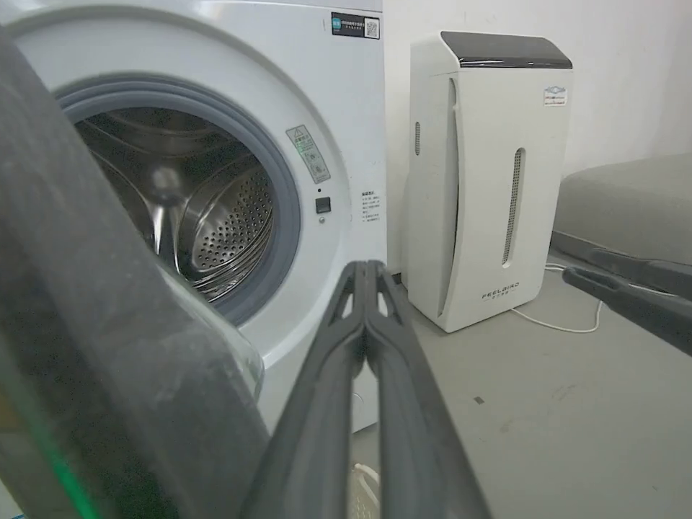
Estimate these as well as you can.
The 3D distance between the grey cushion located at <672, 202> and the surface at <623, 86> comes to 0.621 m.
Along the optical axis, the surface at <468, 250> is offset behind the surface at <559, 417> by 0.157 m.
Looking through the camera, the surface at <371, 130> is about 0.472 m away.
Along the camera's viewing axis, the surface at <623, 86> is 1.200 m out.
